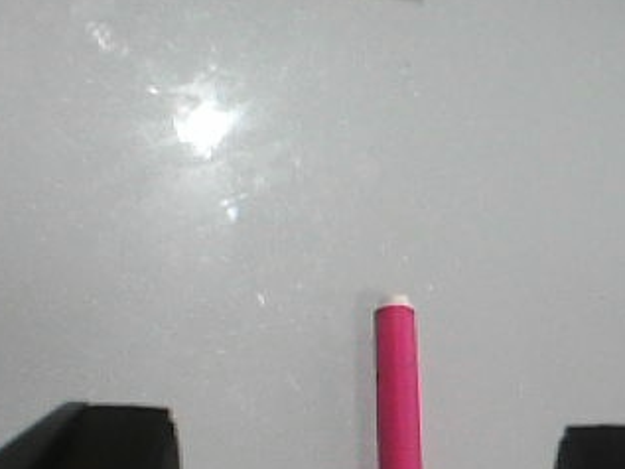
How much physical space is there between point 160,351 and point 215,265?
0.04 metres

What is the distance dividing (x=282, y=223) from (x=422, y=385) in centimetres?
8.3

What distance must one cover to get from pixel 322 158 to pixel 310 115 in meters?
0.02

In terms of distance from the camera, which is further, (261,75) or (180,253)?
(261,75)

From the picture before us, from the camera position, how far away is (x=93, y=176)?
381mm

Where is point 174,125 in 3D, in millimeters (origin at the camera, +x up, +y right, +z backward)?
(43, -55, -391)

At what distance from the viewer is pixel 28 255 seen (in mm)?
368

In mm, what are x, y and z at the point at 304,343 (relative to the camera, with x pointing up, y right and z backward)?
(-41, -3, -362)

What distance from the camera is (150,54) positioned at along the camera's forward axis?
1.320 ft

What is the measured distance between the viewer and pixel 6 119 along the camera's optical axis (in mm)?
388

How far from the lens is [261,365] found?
1.175ft

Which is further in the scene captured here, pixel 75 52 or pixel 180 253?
pixel 75 52

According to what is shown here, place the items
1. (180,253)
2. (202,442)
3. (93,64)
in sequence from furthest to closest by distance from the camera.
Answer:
1. (93,64)
2. (180,253)
3. (202,442)

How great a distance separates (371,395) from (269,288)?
0.06 meters

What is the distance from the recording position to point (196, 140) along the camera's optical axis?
390 millimetres

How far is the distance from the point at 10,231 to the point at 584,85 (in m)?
0.24

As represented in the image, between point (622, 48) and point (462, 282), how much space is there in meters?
0.13

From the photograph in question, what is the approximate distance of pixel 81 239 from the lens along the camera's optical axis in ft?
1.22

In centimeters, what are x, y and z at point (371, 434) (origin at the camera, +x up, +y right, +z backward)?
(-7.3, 2.2, -35.1)

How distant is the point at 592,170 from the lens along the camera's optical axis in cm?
39.6

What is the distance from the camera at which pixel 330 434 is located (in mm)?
350

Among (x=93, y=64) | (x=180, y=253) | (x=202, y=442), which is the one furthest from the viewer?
(x=93, y=64)
